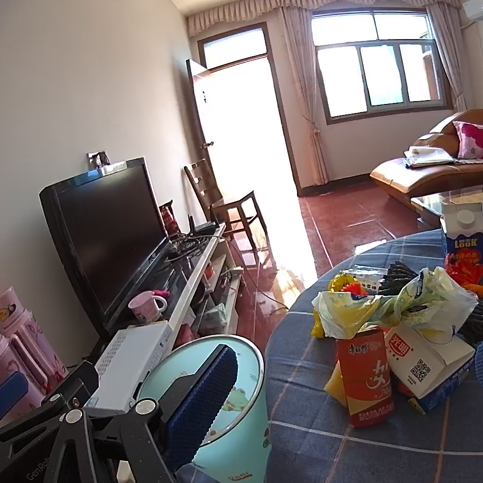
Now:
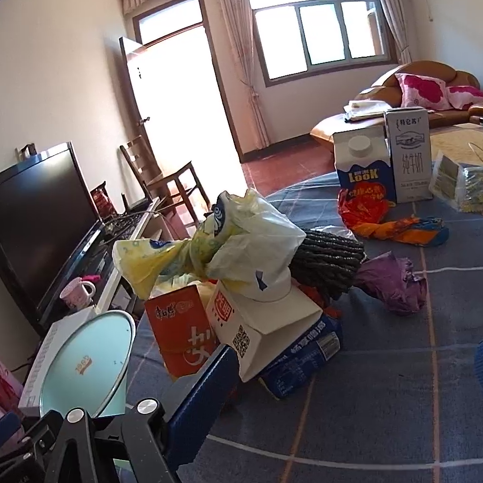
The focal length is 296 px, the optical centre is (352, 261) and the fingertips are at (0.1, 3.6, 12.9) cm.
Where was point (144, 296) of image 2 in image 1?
[351, 337]
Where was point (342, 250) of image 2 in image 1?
out of view
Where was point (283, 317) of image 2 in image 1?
[453, 354]
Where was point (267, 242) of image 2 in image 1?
[459, 308]
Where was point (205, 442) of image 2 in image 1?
[375, 447]
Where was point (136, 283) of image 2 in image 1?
[346, 327]
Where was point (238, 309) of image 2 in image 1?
[420, 348]
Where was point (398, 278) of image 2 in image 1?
out of view
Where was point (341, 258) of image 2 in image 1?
out of view
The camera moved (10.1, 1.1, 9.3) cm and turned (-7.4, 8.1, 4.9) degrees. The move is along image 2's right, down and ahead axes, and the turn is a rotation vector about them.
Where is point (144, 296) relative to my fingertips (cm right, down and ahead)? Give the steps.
In image 1: (351, 337)
Lens distortion: too large to triangulate
Estimated depth ≈ 15.4 cm
Right of the camera ≈ -13.3 cm
Down from the camera ≈ 2.3 cm
From the fingertips = (right, down, depth) - fingertips = (-13.3, 2.3, 15.4) - (0.1, 3.6, 12.9) = (-13.4, -1.3, 2.5) cm
Between the fingers? no
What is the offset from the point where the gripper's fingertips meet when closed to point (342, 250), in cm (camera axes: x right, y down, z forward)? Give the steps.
In image 1: out of view, so can't triangulate
Estimated depth ≈ 20.4 cm
Right of the camera = (x - centre x) · depth / focal length = (342 - 352) · 20.4 / 296 = -0.7 cm
Down from the camera = (y - centre y) · depth / focal length = (250 - 261) · 20.4 / 296 = -0.8 cm
From the fingertips = (right, down, depth) - fingertips = (-0.7, -0.8, 20.4) - (0.1, 3.6, 12.9) = (-0.8, -4.4, 7.5) cm
Between the fingers? no
